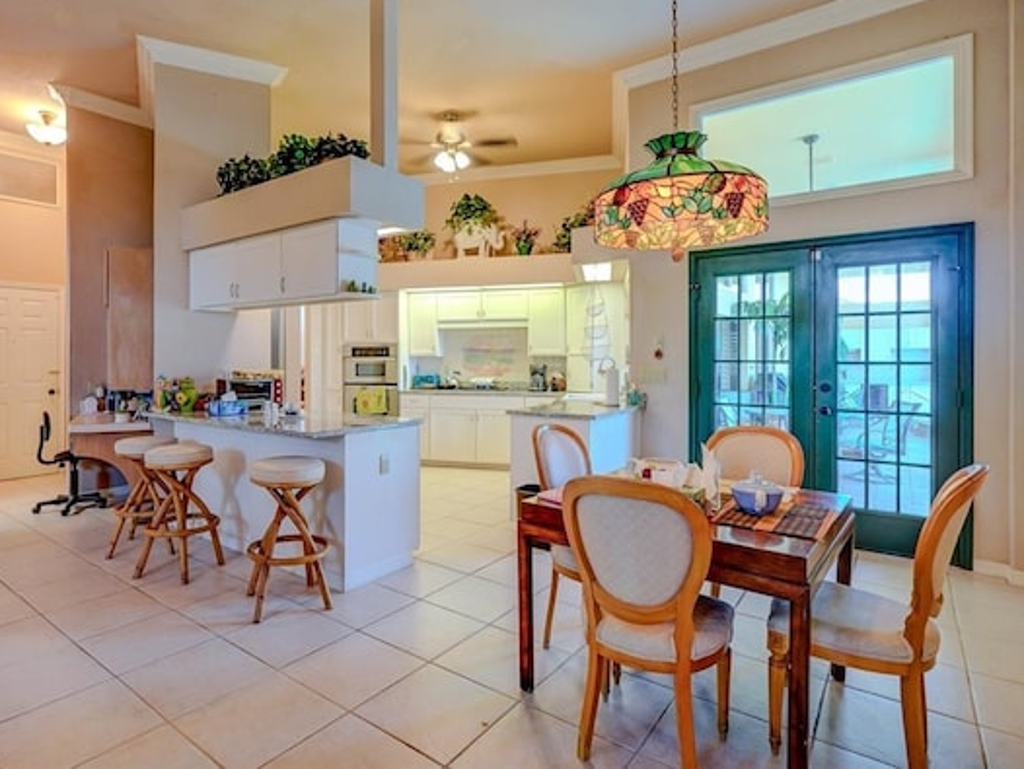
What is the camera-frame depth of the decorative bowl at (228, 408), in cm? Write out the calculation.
Edges: (207, 408), (249, 409)
Actual size across the line of sight ≈ 28.9 cm
Size in pixels = √((249 - 207)² + (409 - 408)²) = 42 px
Focal length ≈ 600 px
Depth = focal length · actual size / size in pixels = 600 · 28.9 / 42 = 412.9 cm
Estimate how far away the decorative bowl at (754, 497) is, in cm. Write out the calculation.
Edges: (731, 495), (784, 495)
Actual size across the line of sight ≈ 19.4 cm
Size in pixels = 784 - 731 = 53 px
Depth = focal length · actual size / size in pixels = 600 · 19.4 / 53 = 219.6 cm
